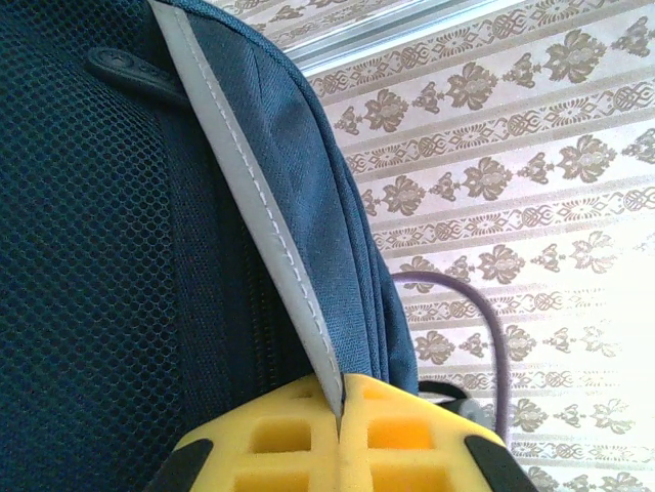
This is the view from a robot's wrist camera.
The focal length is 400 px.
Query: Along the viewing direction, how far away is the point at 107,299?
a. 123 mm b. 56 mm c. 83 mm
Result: c
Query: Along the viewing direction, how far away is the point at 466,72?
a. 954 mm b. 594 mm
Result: b
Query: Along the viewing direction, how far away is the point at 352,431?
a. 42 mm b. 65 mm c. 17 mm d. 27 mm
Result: b
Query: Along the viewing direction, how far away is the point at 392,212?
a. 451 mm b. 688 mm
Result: b
